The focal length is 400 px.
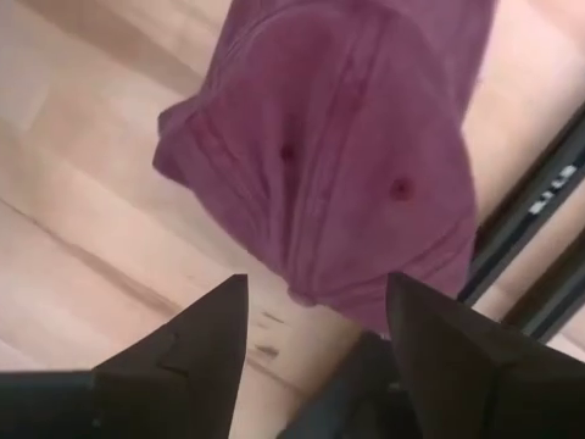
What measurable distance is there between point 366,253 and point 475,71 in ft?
0.452

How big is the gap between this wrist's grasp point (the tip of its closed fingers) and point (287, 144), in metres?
0.088

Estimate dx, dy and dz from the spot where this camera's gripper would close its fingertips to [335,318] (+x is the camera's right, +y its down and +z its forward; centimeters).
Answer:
(2.1, 4.9, 16.1)

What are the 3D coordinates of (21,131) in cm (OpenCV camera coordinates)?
(-17.2, -5.6, 24.5)

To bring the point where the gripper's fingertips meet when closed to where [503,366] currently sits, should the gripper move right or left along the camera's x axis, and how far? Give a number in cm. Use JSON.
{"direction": "right", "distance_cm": 2.5}

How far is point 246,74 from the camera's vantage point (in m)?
0.178

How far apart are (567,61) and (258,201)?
20.2 cm

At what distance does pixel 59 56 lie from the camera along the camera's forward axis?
23.5 centimetres

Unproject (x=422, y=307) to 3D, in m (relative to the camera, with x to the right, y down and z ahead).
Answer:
(0.028, 0.019, 0.085)

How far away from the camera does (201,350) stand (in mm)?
63

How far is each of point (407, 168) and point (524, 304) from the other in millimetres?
161

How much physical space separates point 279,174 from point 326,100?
3.8cm

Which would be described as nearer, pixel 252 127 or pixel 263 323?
pixel 252 127

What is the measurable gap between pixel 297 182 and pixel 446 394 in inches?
4.60

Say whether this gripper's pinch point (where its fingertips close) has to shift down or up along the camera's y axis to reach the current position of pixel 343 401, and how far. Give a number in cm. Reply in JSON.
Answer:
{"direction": "down", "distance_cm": 10.9}

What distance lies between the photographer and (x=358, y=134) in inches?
6.59

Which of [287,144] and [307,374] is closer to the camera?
[287,144]

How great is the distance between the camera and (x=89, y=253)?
0.860ft

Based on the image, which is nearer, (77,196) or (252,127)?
(252,127)

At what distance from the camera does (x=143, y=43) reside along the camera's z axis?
0.234 m

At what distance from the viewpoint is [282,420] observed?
0.943 feet

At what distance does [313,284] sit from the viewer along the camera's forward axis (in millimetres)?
183

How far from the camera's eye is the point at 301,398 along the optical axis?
11.15 inches

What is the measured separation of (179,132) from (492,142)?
186 mm

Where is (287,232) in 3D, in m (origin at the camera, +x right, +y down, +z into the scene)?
(-0.003, 0.006, 0.183)
